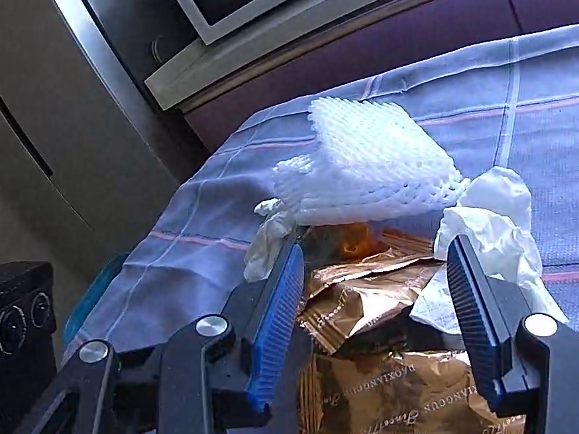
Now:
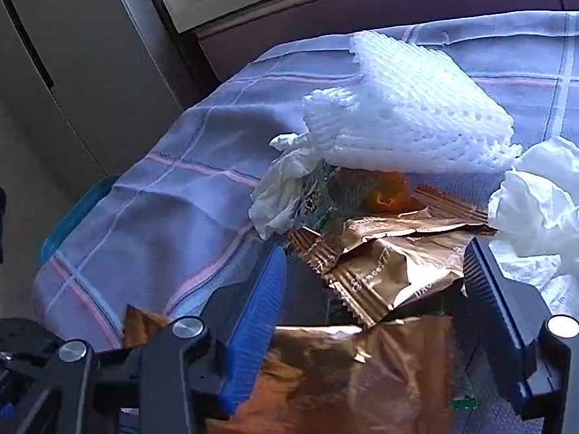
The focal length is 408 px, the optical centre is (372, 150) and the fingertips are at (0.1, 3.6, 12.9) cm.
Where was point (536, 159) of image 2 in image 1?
[479, 190]
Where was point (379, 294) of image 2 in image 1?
[338, 328]
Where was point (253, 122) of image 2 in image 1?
[240, 191]
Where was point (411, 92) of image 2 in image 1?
[356, 154]
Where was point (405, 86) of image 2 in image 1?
[350, 149]
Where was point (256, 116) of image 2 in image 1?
[242, 185]
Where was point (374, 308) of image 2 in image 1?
[335, 339]
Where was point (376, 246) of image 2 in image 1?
[337, 289]
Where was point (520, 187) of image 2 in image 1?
[456, 221]
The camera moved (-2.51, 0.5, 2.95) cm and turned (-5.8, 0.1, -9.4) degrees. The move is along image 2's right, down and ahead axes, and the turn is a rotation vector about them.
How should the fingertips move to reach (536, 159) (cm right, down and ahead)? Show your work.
Match in image 1: (479, 190)
Lens distortion: too large to triangulate
Estimated depth ≈ 18.3 cm
Right of the camera ≈ 7.8 cm
Down from the camera ≈ 0.4 cm
From the fingertips = (right, down, depth) - fingertips = (7.8, 0.4, 18.3) - (0.1, 3.6, 12.9) = (7.7, -3.2, 5.4) cm
If I closed now, would that point be between the fingertips? no
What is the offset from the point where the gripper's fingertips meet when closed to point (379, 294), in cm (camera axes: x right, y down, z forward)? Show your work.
Match in image 1: (338, 328)
Lens distortion: large, but it mostly cancels out here
Without the rotation = (338, 328) rotated by (5.8, -0.1, 9.4) degrees = (314, 273)
Shift in x = 314 - 379 = -65 px
Pixels from centre = 314 - 372 = -58 px
Depth = (focal length · move right - pixels from centre · move ahead) / shift = (408 · (-2.51) - (-58) · 2.95) / (-65) = (-1024.08 - (-171.1)) / (-65) = -852.98 / (-65) = 13.1 cm
Right of the camera ≈ 0.2 cm
Down from the camera ≈ 4.8 cm
From the fingertips = (right, down, depth) - fingertips = (0.2, 4.8, 13.1) - (0.1, 3.6, 12.9) = (0.1, 1.2, 0.2) cm
If I closed now, would that point be between the fingertips? maybe
